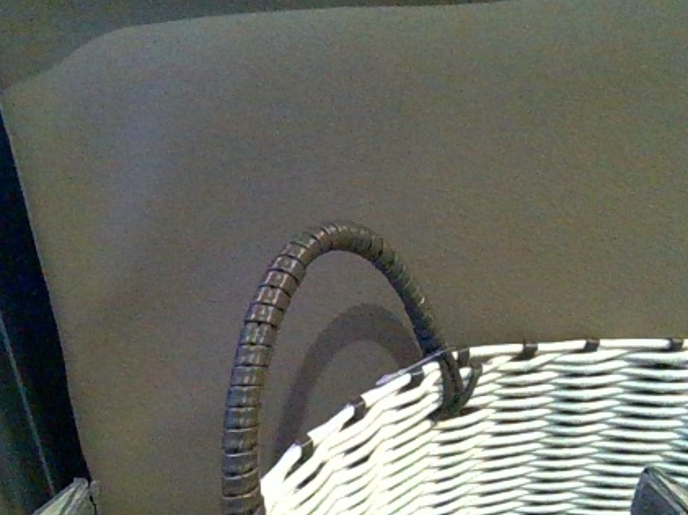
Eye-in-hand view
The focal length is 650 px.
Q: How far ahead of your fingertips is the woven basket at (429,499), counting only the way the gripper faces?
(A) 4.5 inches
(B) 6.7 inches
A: B
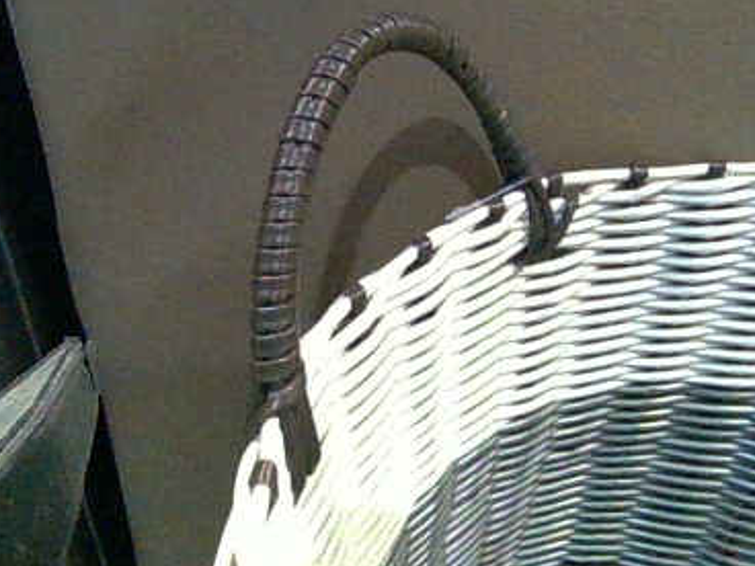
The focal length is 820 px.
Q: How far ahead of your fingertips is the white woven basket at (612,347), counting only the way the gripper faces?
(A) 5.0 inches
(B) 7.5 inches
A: B
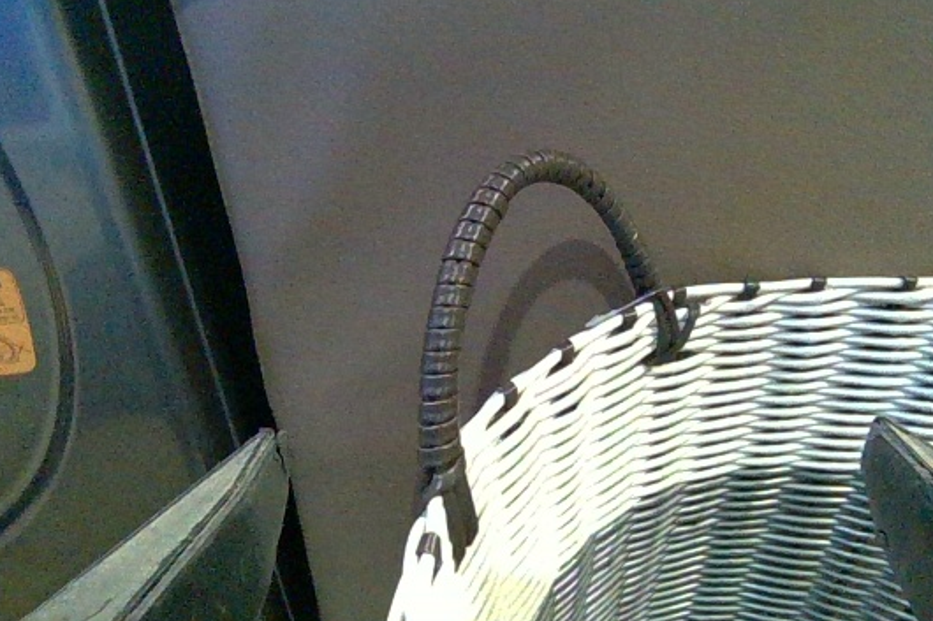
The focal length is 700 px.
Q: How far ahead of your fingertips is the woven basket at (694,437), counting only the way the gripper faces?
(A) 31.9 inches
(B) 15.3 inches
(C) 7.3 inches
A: C
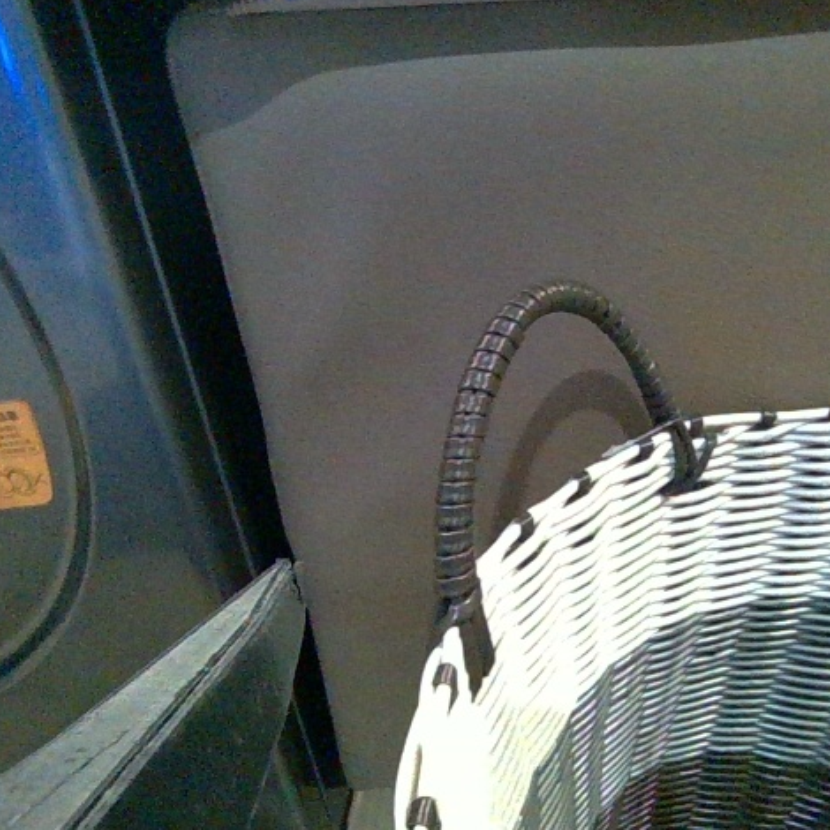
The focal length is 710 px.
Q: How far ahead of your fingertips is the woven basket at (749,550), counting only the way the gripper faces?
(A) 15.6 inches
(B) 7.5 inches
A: B
